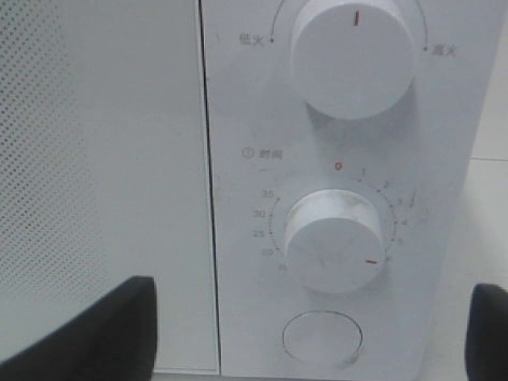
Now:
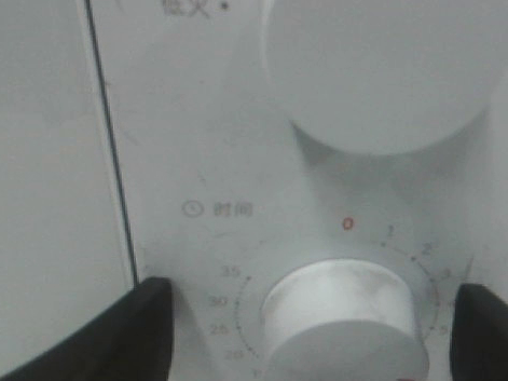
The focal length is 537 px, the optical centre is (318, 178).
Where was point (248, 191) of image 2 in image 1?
[280, 143]
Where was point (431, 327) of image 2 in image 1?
[392, 239]
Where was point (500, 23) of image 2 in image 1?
[407, 53]
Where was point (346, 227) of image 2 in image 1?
[337, 168]
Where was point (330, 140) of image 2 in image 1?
[324, 111]
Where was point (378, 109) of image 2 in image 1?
[348, 95]
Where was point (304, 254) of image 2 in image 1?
[312, 184]
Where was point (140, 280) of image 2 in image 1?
[214, 196]
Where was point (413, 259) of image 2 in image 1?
[378, 191]
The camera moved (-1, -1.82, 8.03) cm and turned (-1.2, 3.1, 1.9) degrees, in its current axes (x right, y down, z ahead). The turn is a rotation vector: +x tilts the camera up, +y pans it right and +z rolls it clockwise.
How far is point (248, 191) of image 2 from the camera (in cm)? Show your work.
In image 1: (280, 143)
Lens distortion: small
With the camera's turn undone = (280, 143) rotated by (1.2, -3.1, -1.9) degrees = (249, 133)
Disparity in y = 133 - 191 = -58 px
Pixels from centre = 133 - 178 = -45 px
Depth = (focal length × move down - pixels from centre × move ahead) / disparity = (537 × (-1.82) - (-45) × 8.03) / (-58) = (-977.34 - (-361.35)) / (-58) = -615.99 / (-58) = 10.6 cm
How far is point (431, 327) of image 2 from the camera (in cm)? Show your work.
In image 1: (392, 239)
Lens distortion: small
With the camera's turn undone = (392, 239) rotated by (1.2, -3.1, -1.9) degrees = (364, 225)
Disparity in y = 225 - 327 = -102 px
Pixels from centre = 225 - 178 = 47 px
Depth = (focal length × move down - pixels from centre × move ahead) / disparity = (537 × (-1.82) - 47 × 8.03) / (-102) = (-977.34 - 377.41) / (-102) = -1354.75 / (-102) = 13.3 cm
